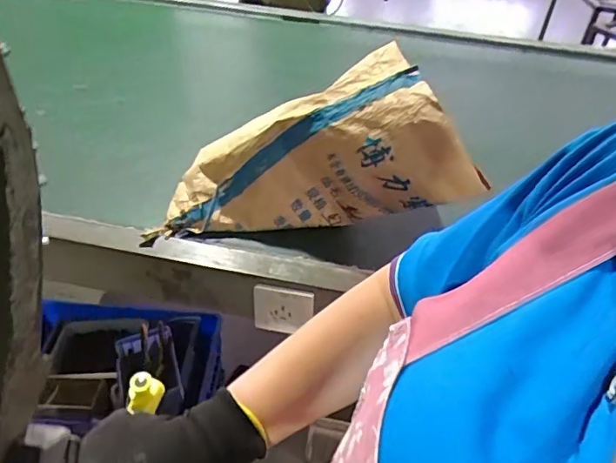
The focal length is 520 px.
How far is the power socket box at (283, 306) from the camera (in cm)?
76.6
